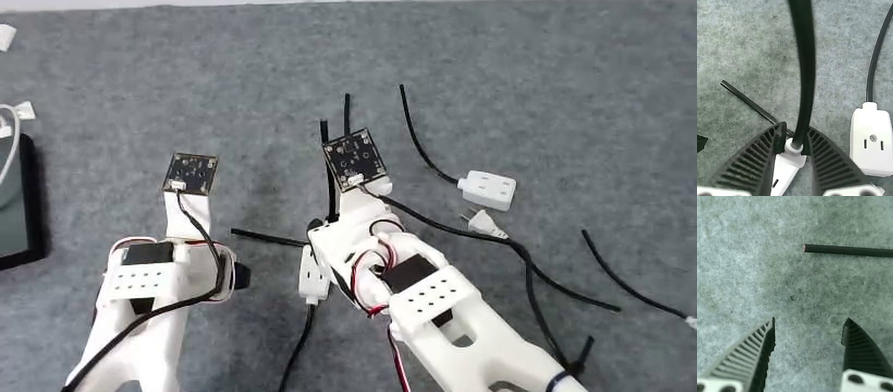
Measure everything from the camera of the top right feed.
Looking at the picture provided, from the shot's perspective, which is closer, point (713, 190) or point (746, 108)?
point (713, 190)

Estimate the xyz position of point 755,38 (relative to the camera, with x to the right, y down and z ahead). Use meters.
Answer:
(-0.042, -0.063, 0.214)

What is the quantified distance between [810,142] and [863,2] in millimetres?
174

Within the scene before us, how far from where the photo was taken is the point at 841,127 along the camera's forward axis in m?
0.174

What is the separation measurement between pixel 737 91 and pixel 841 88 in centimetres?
9.8

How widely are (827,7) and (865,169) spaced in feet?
0.546

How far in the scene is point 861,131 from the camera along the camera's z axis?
0.151 m

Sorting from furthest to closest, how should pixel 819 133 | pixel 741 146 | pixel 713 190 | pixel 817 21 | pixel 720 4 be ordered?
pixel 720 4, pixel 817 21, pixel 741 146, pixel 819 133, pixel 713 190

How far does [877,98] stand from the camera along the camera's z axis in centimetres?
17.7

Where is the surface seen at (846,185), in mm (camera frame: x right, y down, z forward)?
(21, 36, 81)

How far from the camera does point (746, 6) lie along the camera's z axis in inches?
9.00

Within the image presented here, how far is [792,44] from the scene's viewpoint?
8.11 inches

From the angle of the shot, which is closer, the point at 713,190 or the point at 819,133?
the point at 713,190

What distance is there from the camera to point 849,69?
0.189 meters

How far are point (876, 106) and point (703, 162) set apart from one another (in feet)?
0.516

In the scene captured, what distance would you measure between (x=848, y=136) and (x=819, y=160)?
0.083 m

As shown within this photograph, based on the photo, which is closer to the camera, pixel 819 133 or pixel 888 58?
pixel 819 133

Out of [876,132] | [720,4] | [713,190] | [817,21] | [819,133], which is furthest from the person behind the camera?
[720,4]

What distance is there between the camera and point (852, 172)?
86 millimetres

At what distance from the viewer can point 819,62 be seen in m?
0.196

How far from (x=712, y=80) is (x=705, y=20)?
0.251 feet

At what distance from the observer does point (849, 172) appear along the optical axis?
87 millimetres

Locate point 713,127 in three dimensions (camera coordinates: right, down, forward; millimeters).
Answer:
(-75, 28, 190)
